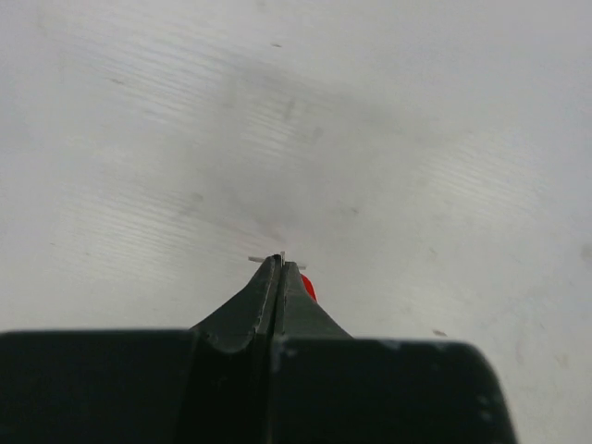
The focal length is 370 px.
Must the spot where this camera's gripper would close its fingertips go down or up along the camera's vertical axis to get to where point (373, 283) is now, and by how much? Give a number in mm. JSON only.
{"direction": "down", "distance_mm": 22}

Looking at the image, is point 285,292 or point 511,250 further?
point 511,250

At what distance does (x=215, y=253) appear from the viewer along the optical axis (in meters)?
0.224

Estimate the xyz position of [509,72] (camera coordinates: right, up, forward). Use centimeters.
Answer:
(13.2, 9.4, 22.0)

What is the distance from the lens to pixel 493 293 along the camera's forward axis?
0.888 ft

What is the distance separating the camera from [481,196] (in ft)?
0.798

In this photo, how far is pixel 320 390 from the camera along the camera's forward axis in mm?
31

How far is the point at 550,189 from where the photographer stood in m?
0.251

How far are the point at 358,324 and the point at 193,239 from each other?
12.9 cm

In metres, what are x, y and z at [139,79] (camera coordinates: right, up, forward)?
(-0.080, 0.076, 0.187)

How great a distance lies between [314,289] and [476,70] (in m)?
0.169

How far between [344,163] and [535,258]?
0.168 metres

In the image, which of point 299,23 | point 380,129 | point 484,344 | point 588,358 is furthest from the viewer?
point 588,358

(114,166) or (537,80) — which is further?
(537,80)

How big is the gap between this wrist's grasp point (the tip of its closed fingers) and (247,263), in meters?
0.084

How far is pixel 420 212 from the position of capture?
0.239 metres

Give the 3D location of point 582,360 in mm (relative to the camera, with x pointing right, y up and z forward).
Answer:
(248, -115, 309)

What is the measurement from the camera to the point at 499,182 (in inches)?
9.55

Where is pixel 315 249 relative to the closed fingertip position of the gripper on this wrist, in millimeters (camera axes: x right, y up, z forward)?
(19, 2, 85)

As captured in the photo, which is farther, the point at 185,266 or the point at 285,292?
the point at 185,266

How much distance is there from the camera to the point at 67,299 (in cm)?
21.7

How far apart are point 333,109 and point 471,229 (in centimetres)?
12.8

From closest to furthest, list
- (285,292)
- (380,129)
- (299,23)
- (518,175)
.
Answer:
1. (285,292)
2. (299,23)
3. (380,129)
4. (518,175)

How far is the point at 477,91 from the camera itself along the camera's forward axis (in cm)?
22.0

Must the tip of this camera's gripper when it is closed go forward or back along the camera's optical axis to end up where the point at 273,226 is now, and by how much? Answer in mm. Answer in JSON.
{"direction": "forward", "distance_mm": 75}

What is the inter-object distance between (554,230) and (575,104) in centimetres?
8.7

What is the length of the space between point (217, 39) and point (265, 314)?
0.158 m
